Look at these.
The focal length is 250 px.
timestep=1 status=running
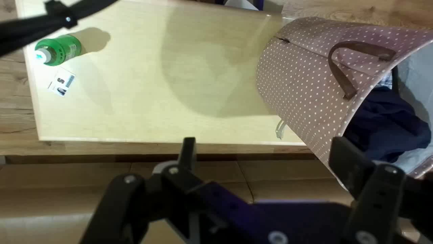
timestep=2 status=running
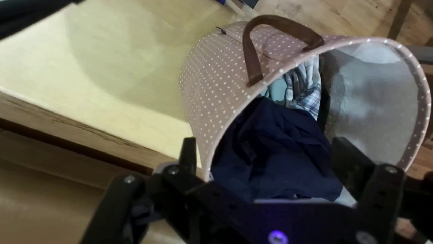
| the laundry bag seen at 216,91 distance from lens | 422 mm |
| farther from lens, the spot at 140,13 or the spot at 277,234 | The spot at 140,13 |
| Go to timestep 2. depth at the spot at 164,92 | 766 mm |
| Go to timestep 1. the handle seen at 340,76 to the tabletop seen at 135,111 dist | 663 mm |
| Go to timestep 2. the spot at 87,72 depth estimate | 707 mm |
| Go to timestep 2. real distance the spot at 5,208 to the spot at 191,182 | 884 mm |
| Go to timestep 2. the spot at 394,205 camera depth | 85 mm |
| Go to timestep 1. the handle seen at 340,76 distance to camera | 516 mm |
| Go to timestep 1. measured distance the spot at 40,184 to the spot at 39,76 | 605 mm |
